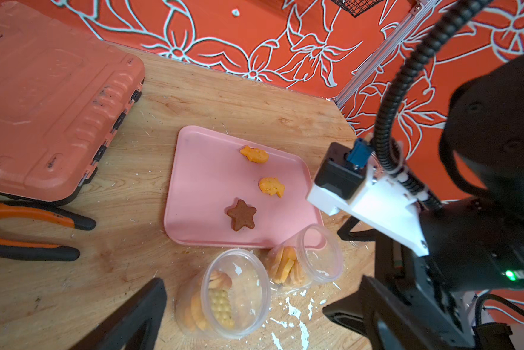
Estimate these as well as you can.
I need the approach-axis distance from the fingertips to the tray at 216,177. For the fingertips to be even with the tray at 216,177, the arm must advance 26.9 cm.
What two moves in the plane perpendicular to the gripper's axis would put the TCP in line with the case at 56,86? To line the gripper up with the case at 56,86, it should move 26.6 cm left and 6.5 cm up.
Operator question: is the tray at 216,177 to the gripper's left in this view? Yes
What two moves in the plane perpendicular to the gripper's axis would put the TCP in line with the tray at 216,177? The in-plane displacement from the gripper axis to the tray at 216,177 amounts to 8.2 cm left and 8.6 cm down.
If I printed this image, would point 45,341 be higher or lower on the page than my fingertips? Point 45,341 is lower in the image.
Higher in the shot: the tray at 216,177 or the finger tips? The tray at 216,177 is higher in the shot.
